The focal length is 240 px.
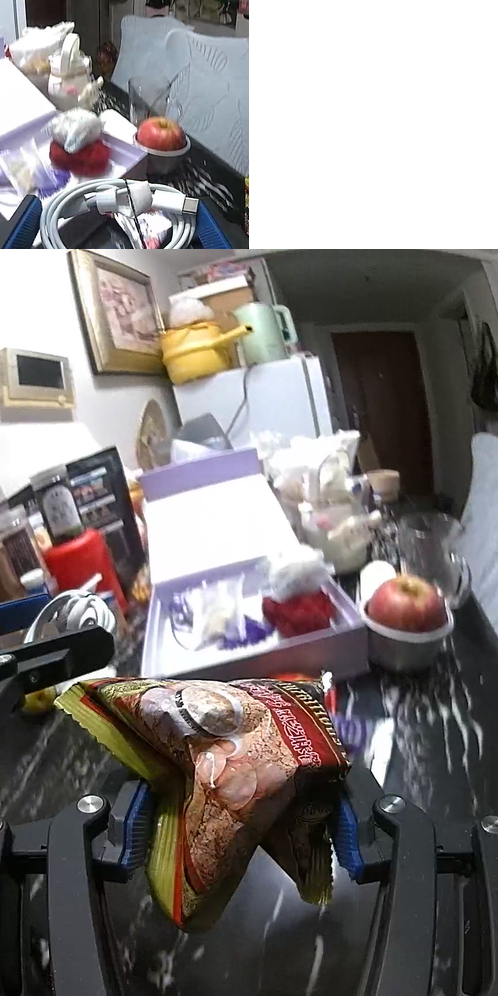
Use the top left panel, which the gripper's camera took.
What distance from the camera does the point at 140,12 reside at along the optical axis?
1946mm

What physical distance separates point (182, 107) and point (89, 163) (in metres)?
0.37

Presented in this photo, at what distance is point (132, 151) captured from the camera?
384mm

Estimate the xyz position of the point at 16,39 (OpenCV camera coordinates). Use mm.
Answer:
(-508, -407, 1006)

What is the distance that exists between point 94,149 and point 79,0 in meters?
3.58

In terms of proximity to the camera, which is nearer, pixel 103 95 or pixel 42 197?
pixel 42 197

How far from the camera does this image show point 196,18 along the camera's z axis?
2.28 meters

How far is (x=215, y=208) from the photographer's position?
10.0cm

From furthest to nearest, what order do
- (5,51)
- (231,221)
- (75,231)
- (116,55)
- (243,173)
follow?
1. (116,55)
2. (5,51)
3. (243,173)
4. (231,221)
5. (75,231)

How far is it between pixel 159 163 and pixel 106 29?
2.92 metres

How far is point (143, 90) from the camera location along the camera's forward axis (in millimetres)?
447

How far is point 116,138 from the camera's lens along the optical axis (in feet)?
1.31

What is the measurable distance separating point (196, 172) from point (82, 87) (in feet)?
0.93

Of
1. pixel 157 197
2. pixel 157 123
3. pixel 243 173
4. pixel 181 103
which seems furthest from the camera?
pixel 181 103

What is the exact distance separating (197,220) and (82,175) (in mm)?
299

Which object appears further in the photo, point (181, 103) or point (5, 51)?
point (181, 103)

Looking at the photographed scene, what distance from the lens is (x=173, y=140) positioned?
363 millimetres

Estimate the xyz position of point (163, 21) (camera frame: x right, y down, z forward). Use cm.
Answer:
(16.9, -44.5, 96.0)

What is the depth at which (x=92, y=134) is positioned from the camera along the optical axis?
1.269ft

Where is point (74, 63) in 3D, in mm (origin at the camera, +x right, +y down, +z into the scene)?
(-102, -124, 471)

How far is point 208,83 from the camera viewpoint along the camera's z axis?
23.68 inches

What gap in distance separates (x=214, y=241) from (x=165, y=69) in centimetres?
64.2

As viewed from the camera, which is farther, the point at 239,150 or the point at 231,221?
the point at 239,150
